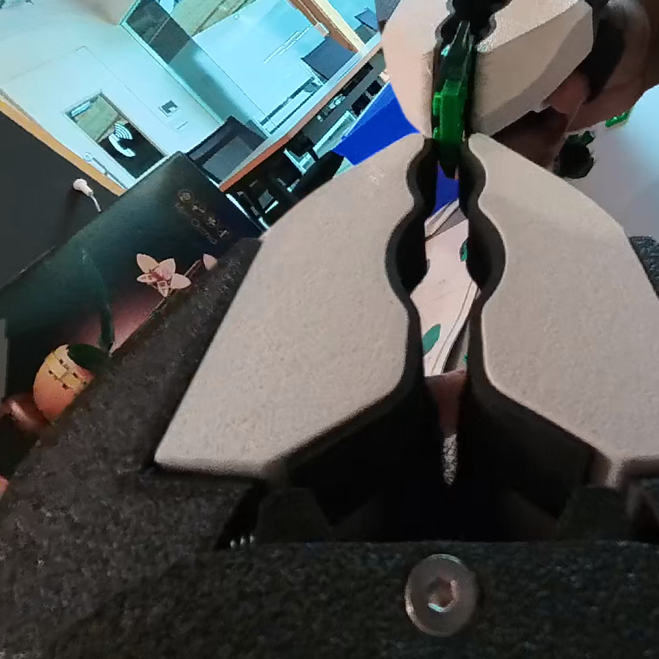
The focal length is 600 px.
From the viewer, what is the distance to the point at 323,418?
0.07 meters

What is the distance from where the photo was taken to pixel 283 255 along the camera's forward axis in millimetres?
95

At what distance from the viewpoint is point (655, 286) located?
3.10 inches

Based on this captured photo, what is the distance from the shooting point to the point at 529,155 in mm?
206

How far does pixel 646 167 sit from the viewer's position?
0.31 metres

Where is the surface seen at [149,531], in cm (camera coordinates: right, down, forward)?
(-1.6, 1.8, 6.9)

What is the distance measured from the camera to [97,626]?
0.06 m

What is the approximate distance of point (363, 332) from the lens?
8.2 cm

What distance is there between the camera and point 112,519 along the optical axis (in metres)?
0.07

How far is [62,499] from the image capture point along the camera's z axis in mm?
73
